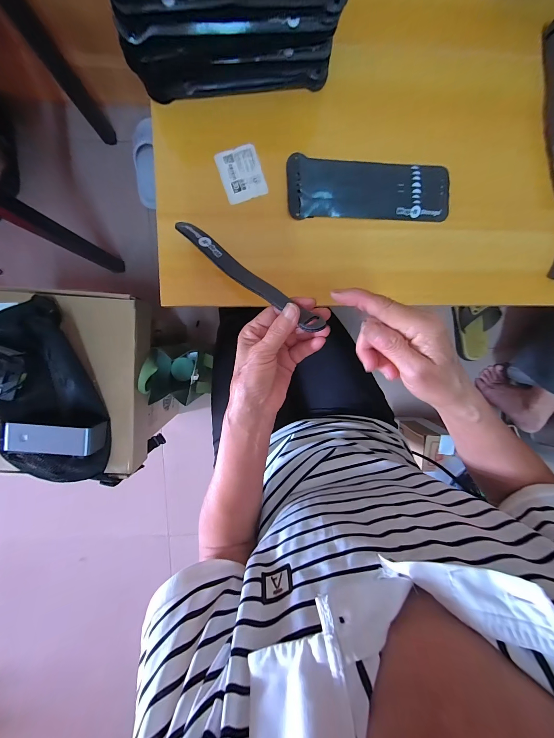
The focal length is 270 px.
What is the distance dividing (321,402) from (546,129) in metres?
0.46

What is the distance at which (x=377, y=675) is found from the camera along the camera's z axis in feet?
0.49

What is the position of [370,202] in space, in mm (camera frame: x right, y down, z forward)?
(116, -207, 337)

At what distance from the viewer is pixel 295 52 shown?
0.28 meters

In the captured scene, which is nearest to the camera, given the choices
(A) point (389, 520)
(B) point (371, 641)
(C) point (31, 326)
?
(B) point (371, 641)

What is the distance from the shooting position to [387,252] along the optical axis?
341 millimetres

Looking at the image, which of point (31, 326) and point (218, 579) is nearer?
point (218, 579)

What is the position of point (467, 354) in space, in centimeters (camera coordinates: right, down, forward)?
(59.9, -4.6, 85.6)

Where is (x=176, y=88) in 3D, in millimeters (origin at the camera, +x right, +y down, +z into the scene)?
(-109, -307, 296)

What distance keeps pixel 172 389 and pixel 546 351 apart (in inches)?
40.75

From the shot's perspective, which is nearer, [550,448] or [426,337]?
[426,337]

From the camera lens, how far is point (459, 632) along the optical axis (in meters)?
0.17

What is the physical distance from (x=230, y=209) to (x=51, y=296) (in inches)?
13.21

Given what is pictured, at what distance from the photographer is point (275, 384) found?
27.1 cm

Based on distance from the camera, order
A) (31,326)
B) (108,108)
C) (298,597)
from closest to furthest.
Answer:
(298,597) → (31,326) → (108,108)

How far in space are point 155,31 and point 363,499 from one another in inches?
19.23

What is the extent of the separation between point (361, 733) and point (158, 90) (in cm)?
53.2

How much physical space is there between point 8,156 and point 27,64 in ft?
0.82

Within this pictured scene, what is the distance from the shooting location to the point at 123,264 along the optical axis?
2.618 ft

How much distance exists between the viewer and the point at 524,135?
34.1 centimetres

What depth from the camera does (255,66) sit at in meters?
0.29

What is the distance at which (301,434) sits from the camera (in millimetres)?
414

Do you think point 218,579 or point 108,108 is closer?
point 218,579
